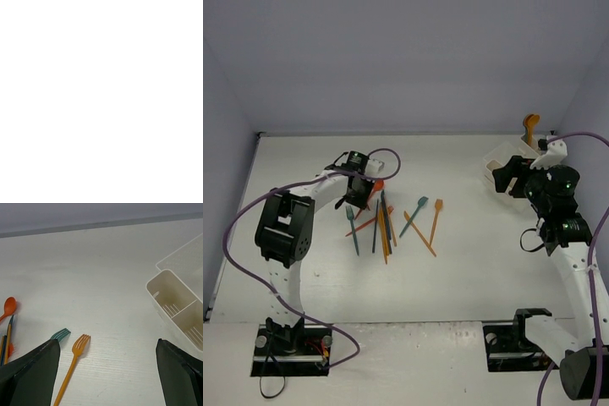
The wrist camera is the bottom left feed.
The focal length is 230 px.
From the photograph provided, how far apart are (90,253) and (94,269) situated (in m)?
0.05

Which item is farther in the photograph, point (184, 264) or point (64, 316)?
point (64, 316)

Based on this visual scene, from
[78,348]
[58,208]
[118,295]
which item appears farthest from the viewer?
[58,208]

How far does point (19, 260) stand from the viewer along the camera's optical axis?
24.71 inches

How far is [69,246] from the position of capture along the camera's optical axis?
596 mm

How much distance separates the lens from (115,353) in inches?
16.73

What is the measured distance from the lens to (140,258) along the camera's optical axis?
51.2 centimetres

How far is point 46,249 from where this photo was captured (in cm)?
61.7

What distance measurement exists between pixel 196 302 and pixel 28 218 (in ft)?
1.81

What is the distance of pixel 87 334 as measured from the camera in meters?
0.46

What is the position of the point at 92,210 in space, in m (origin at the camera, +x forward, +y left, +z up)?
(0.595, 0.022, 0.244)

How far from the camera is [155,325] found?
0.43 metres

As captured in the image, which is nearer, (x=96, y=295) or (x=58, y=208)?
(x=96, y=295)

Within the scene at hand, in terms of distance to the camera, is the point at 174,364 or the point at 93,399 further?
the point at 93,399

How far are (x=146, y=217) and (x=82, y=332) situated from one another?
13.30 inches

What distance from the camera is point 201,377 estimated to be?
78 millimetres

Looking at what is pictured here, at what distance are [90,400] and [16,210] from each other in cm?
54.1

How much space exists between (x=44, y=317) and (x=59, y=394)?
175mm

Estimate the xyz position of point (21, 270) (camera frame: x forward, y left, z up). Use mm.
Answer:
(607, 211, 89)

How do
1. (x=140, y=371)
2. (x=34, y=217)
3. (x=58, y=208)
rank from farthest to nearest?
1. (x=34, y=217)
2. (x=58, y=208)
3. (x=140, y=371)

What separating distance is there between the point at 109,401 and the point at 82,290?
9.60 inches

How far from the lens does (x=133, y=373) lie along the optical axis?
39.9cm

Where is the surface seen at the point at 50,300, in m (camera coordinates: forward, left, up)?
(0.531, 0.119, 0.010)
